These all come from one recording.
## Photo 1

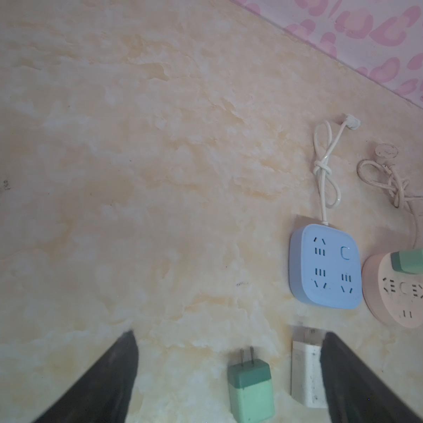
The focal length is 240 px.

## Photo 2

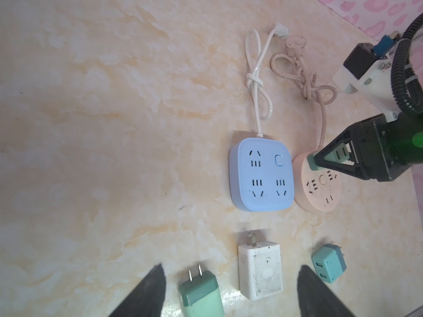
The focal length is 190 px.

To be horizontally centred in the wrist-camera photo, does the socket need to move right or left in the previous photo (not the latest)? Left.
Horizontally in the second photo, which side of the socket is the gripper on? Left.
